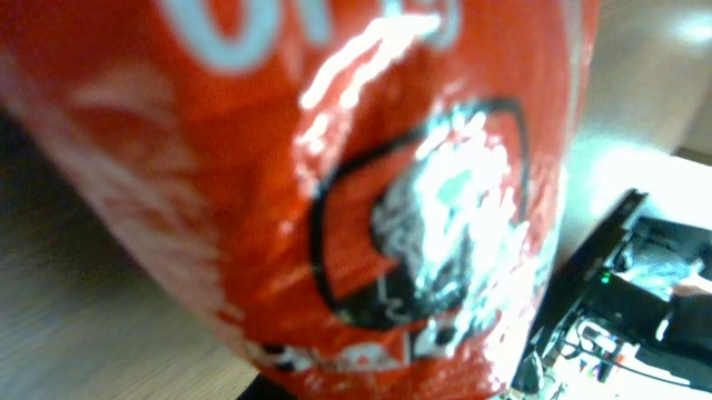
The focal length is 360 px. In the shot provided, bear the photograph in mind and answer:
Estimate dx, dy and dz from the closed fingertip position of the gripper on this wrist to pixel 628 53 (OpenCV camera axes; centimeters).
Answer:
(17.2, -12.7, 13.0)

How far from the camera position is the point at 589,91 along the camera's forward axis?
205mm

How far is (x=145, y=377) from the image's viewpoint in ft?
0.271

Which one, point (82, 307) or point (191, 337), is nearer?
point (82, 307)

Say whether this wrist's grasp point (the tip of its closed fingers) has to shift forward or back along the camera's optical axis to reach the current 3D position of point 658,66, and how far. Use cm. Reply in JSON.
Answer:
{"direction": "forward", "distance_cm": 19.6}

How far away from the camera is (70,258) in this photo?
0.062m

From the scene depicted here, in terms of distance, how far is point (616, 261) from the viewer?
16.91 inches

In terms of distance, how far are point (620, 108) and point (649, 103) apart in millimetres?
101

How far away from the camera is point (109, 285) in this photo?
0.068m

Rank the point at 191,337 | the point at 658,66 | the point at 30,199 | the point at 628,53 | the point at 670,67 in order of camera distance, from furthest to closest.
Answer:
the point at 670,67 → the point at 658,66 → the point at 628,53 → the point at 191,337 → the point at 30,199

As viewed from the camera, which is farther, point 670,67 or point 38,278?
point 670,67

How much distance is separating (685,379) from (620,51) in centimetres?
34.6

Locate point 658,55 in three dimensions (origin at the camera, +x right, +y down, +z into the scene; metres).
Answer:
(0.232, -0.113, 0.275)

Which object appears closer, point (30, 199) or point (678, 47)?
point (30, 199)

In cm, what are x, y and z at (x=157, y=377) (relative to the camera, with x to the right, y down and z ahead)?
(-4.7, 4.2, 8.5)

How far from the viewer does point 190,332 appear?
0.086 m

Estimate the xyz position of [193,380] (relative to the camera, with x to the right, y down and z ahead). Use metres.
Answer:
(-0.043, 0.047, 0.093)

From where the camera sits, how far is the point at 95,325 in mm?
69

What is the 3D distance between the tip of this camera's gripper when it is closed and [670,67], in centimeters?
39.9

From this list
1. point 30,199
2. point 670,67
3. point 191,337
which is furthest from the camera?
point 670,67

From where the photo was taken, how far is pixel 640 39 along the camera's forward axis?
8.99 inches

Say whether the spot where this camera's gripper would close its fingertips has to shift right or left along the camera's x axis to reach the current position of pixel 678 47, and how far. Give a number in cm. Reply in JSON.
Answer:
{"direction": "right", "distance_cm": 28.0}

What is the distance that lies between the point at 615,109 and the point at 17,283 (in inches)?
12.92

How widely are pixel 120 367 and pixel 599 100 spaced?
0.270 m

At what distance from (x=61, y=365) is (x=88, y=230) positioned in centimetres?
2.9

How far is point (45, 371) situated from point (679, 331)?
0.489 metres

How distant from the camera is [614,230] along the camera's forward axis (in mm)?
444
